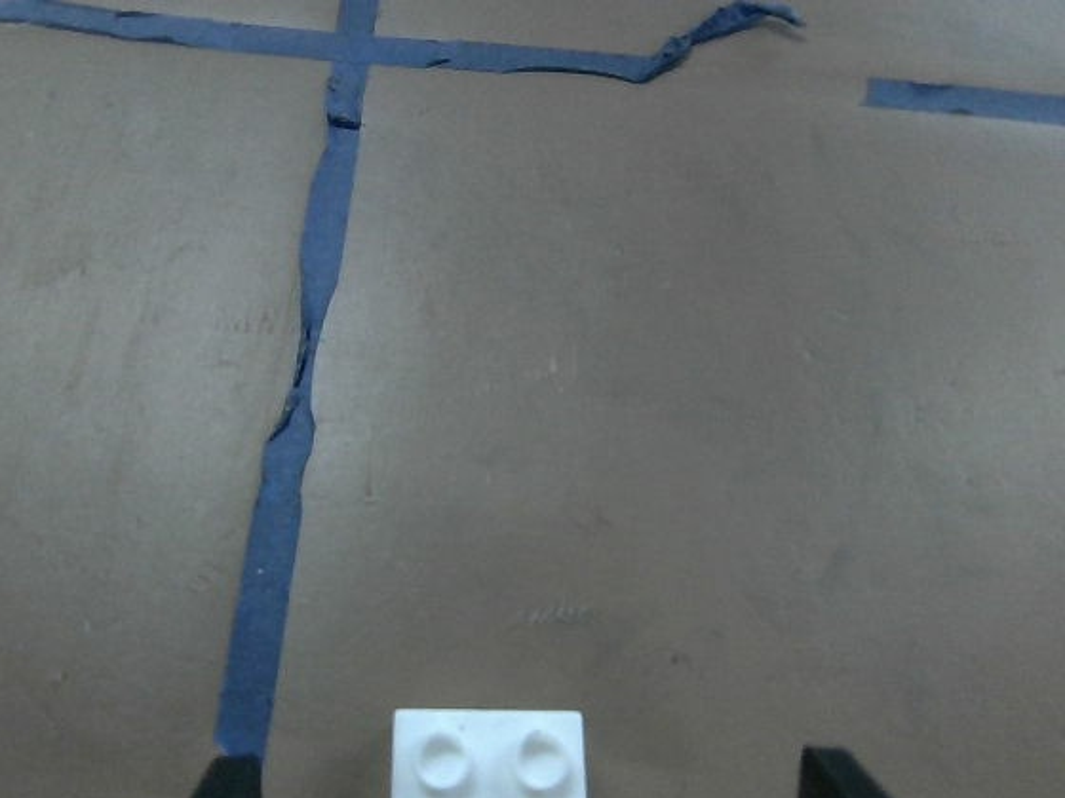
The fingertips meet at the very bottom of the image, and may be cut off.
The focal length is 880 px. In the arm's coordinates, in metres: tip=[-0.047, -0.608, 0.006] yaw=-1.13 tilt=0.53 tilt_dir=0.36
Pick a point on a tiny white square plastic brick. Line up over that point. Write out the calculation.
Tiny white square plastic brick: at (487, 779)
Going straight down, the gripper lands at: (527, 780)
Error right in the image ≈ -0.008 m
Error up in the image ≈ -0.002 m
Image right, in the arm's axes = (cos(yaw), sin(yaw)) = (cos(-1.13), sin(-1.13)) = (0.427, -0.904)
Image up, in the arm's axes = (-sin(yaw), cos(yaw)) = (0.904, 0.427)
Move = error right · image right + error up · image up = -0.008 · (0.427, -0.904) + (-0.002) · (0.904, 0.427) = (-0.005, 0.006) m
Target = tip + move = (-0.047, -0.608) + (-0.005, 0.006) = (-0.052, -0.602) m
Length of the move = √((-0.005)² + 0.006²) = 0.008 m
Already lined up (within 0.02 m)? 0.008 < 0.02, so yes
